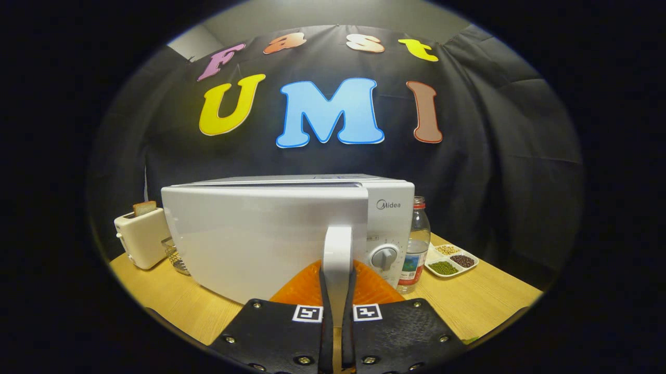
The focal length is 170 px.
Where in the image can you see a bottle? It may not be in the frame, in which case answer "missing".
(417, 244)
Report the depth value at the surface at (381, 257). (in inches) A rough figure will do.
It's roughly 8 inches from the lens.
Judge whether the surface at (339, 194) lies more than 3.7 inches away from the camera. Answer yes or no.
Yes
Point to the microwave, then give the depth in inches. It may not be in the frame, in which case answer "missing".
(271, 234), 6 inches
